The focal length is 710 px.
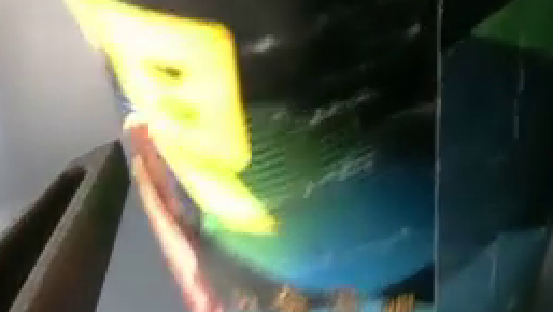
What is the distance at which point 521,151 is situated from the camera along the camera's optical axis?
67 millimetres

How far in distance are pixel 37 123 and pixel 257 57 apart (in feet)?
0.715

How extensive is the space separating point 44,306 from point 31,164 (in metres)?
0.162

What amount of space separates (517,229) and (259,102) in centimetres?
3.6

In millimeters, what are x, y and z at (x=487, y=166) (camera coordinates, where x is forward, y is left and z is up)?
(66, -21, -1)

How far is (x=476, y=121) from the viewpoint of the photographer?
0.062 m

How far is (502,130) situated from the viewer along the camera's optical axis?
0.064 meters

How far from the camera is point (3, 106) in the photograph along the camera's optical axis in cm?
26.8

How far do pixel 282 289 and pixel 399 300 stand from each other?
0.013 m

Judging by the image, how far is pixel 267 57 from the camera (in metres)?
0.055

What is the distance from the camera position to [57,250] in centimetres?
9.6

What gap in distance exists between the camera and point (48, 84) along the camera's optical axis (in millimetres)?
272

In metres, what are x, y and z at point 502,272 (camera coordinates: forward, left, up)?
(0.082, -0.027, -0.014)

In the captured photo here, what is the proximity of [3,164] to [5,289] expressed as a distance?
16.4cm

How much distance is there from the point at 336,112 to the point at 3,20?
0.278 meters

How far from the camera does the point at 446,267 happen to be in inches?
2.99

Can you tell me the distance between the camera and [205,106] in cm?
6.1

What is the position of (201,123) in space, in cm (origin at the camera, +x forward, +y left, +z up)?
(6.2, 0.6, 0.3)
